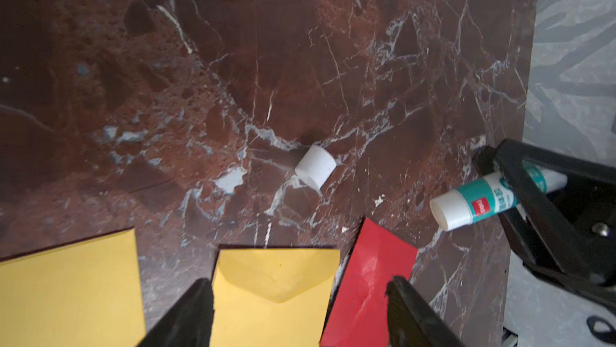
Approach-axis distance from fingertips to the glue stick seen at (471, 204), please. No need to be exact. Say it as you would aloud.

seven centimetres

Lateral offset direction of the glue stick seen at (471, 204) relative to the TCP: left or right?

right

